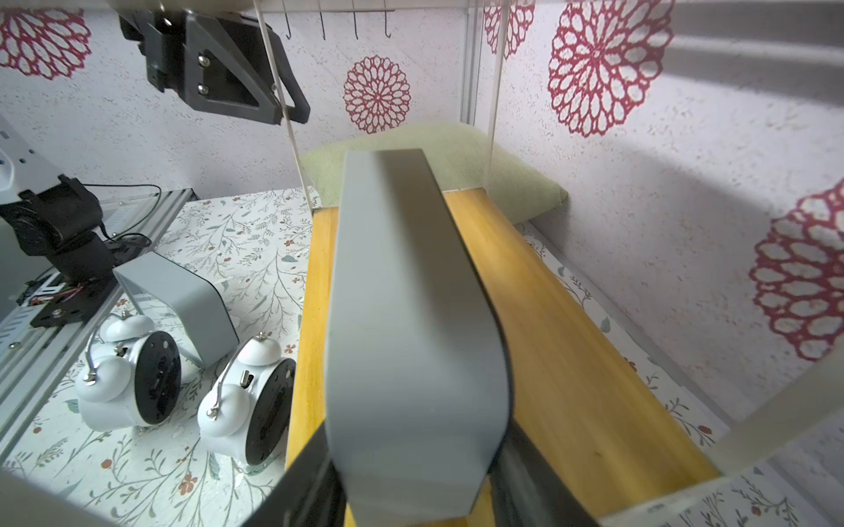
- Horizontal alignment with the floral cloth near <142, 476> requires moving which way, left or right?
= left
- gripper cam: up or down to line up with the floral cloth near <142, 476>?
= down
